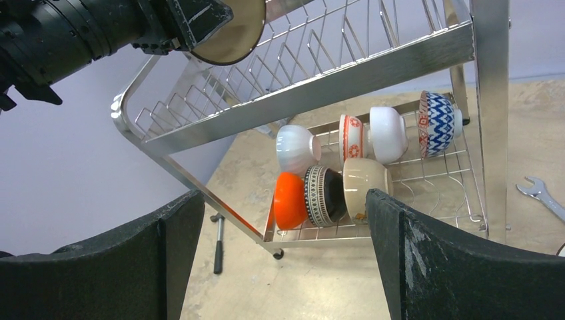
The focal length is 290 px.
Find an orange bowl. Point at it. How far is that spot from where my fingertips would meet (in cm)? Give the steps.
Where the fingertips would meet: pixel (284, 194), depth ~ 15.0 cm
Orange bowl: pixel (289, 203), depth ~ 51.5 cm
Forward = object depth - fingertip depth = 51.5 - 15.0 = 36.5 cm
Right of the fingertips ~ 0.4 cm
Down from the fingertips ~ 5.4 cm
Straight-line distance = sqrt(forward**2 + right**2 + down**2) = sqrt(36.5**2 + 0.4**2 + 5.4**2) = 36.9 cm
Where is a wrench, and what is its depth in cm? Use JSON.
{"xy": [536, 191], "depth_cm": 43.2}
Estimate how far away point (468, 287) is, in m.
0.067
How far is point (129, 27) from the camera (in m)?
0.268
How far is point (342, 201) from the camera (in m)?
0.497
